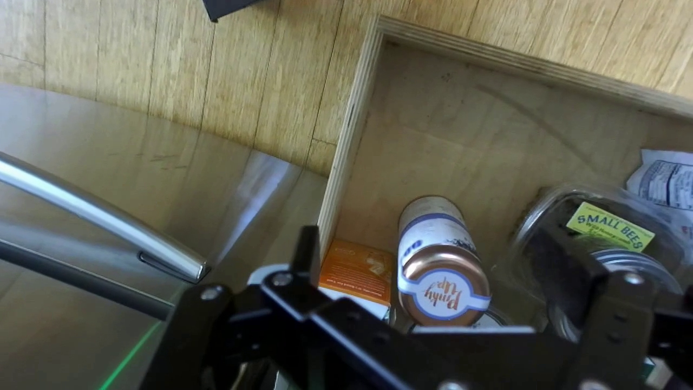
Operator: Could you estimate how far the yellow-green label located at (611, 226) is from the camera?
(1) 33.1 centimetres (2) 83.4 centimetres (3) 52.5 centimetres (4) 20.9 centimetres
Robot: (1)
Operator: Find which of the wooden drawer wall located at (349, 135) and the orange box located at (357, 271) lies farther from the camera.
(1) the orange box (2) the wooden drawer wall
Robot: (1)
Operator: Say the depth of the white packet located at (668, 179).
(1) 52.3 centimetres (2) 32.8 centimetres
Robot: (2)
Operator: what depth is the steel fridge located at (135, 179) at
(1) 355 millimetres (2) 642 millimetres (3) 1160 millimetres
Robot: (2)
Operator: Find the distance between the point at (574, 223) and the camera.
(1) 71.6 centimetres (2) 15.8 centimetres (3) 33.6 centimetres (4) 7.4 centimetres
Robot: (3)
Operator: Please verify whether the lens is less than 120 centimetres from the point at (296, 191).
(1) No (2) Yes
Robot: (2)
